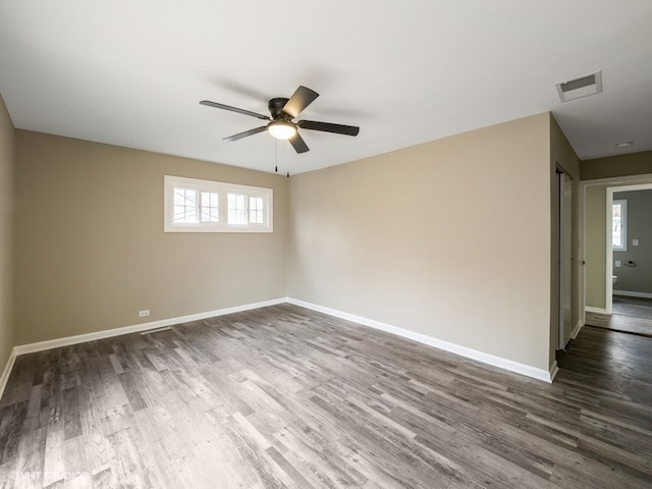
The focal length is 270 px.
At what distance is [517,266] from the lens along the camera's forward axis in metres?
2.87

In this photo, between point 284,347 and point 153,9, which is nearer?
point 153,9

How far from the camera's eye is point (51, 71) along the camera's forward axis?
2.10 m

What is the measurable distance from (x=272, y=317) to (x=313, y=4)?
13.9ft

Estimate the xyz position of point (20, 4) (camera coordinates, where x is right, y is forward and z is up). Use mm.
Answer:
(-1654, 1489, 1301)

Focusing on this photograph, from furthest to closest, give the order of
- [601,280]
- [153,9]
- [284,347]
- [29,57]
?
[601,280], [284,347], [29,57], [153,9]

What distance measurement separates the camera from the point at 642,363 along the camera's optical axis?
305 cm

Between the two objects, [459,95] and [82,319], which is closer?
[459,95]

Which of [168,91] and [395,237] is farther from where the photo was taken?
[395,237]

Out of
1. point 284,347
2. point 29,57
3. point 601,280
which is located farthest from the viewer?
point 601,280

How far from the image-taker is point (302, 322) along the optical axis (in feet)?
14.8

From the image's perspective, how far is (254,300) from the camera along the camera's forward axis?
5.36 m

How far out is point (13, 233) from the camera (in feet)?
10.3

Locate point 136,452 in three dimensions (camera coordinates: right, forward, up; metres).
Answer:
(-1.23, 1.77, -1.35)

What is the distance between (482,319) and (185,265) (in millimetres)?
4343

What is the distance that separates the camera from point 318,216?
5.18 meters

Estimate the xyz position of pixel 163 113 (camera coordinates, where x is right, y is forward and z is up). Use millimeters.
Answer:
(-1674, 2830, 1349)

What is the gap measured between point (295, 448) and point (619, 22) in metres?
3.24

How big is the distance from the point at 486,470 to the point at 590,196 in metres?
5.38

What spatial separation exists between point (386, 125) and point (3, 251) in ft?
13.3

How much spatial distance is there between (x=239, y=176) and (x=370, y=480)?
188 inches

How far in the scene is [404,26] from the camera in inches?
65.0

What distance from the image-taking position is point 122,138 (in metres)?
3.54
